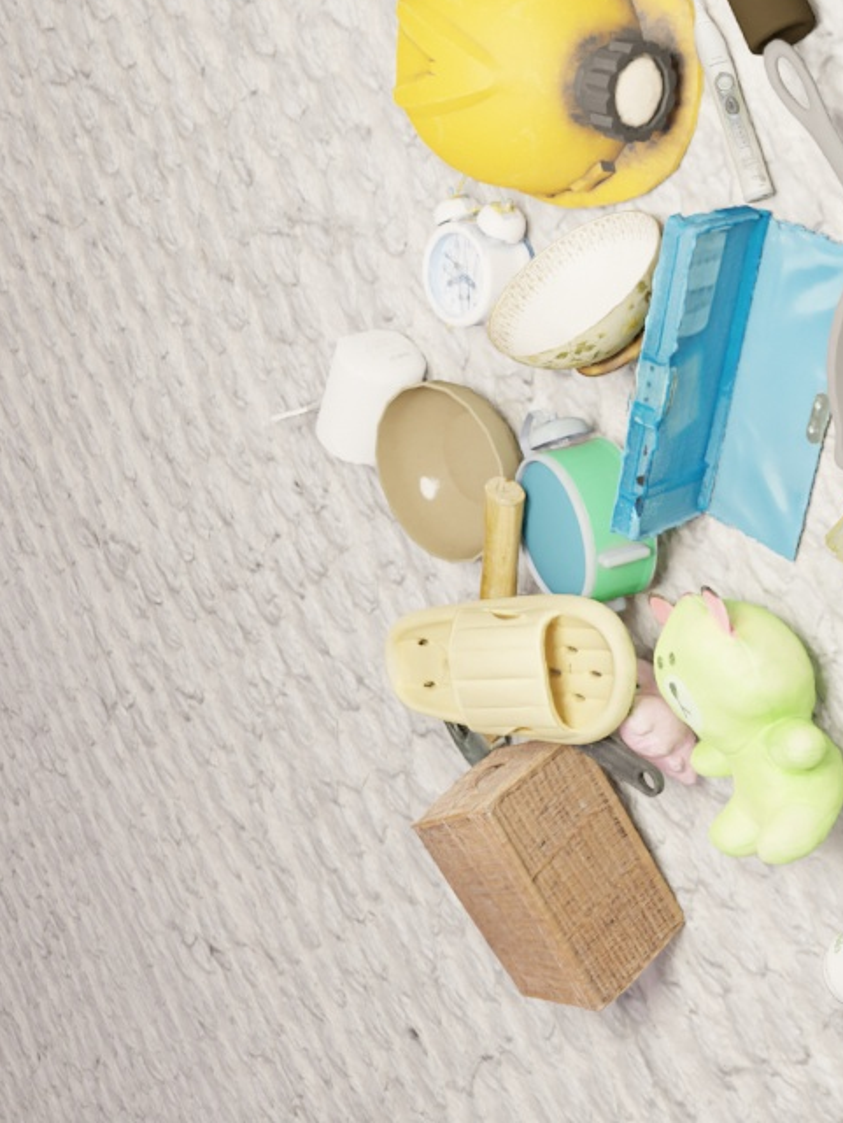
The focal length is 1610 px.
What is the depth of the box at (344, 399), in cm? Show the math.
Edge pixels: (401, 333), (327, 453)
True size across the view ≈ 12.2 cm
Apparent size = √((401 − 327)² + (453 − 333)²) = 141 px
Depth = focal length × true size ÷ apparent size = 1610 × 12.2 ÷ 141 = 139.3 cm
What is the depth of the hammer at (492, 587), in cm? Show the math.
Edge pixels: (498, 477), (472, 765)
True size across the view ≈ 23.3 cm
Apparent size = √((498 − 472)² + (765 − 477)²) = 289 px
Depth = focal length × true size ÷ apparent size = 1610 × 23.3 ÷ 289 = 129.8 cm
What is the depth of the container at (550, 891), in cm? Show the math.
Edge pixels: (480, 761), (629, 986)
True size across the view ≈ 21.3 cm
Apparent size = √((629 − 480)² + (986 − 761)²) = 270 px
Depth = focal length × true size ÷ apparent size = 1610 × 21.3 ÷ 270 = 127.0 cm
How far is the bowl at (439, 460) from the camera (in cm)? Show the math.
Edge pixels: (448, 382), (448, 562)
True size across the view ≈ 14.7 cm
Apparent size = 562 − 382 = 180 px
Depth = focal length × true size ÷ apparent size = 1610 × 14.7 ÷ 180 = 131.5 cm
